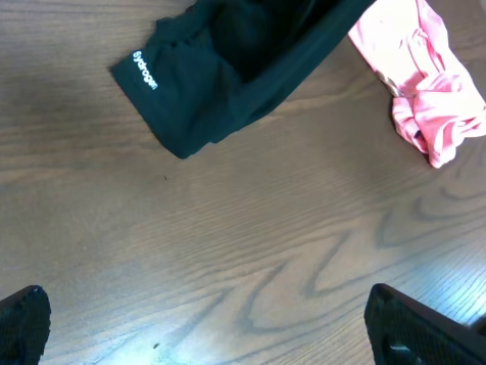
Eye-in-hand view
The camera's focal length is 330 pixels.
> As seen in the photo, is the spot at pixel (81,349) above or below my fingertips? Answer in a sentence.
In the photo, the spot at pixel (81,349) is below the fingertips.
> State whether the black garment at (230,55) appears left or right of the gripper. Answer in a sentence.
The lateral correction needed for the black garment is to the right.
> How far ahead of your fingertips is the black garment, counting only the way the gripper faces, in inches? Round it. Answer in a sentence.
The fingertips would draw level with the black garment after a forward move of 15 inches.
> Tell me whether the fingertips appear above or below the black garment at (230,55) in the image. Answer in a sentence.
The fingertips appear below the black garment at (230,55) in the image.
